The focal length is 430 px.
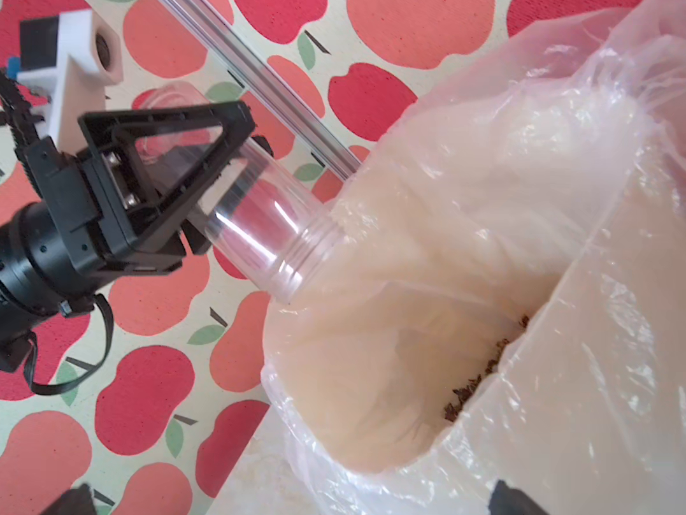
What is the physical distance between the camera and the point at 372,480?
0.563ft

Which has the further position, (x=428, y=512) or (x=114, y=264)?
(x=114, y=264)

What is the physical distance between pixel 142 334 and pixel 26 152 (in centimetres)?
57.8

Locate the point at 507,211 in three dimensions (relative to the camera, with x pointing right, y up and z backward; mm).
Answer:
(119, 31, -339)

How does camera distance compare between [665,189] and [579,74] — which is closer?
[665,189]

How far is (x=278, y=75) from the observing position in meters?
0.732

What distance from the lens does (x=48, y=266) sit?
18.5cm

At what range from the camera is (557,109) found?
23.1cm

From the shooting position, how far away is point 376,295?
0.330 meters

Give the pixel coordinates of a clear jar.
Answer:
(270, 225)

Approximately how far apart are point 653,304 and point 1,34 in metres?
0.771

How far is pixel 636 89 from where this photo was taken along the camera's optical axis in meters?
0.192

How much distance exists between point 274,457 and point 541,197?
533 mm

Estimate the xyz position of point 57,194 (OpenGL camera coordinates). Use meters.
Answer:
(-0.120, 0.025, -0.165)

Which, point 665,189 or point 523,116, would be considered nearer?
point 665,189

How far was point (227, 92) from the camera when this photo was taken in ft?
2.394

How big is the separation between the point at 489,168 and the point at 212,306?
1.883ft

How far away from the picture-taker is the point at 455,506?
0.504 ft
